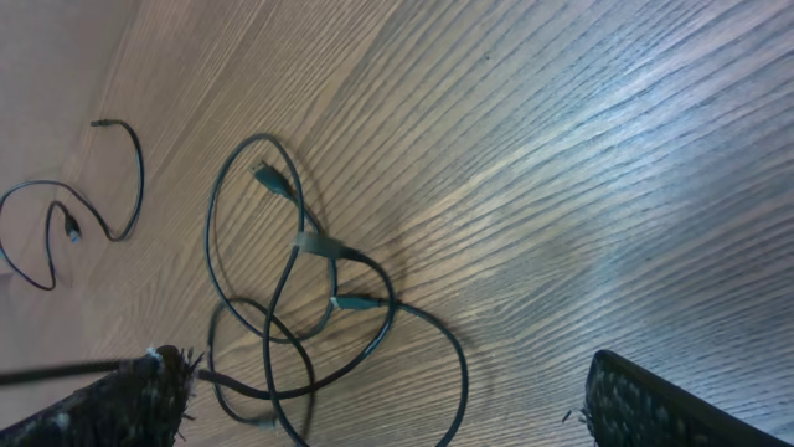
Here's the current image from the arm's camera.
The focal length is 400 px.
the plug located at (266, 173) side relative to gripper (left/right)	left
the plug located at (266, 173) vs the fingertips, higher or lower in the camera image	higher
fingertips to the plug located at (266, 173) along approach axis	25.2 cm
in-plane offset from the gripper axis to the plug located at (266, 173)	10.9 cm to the left; 3.2 cm down
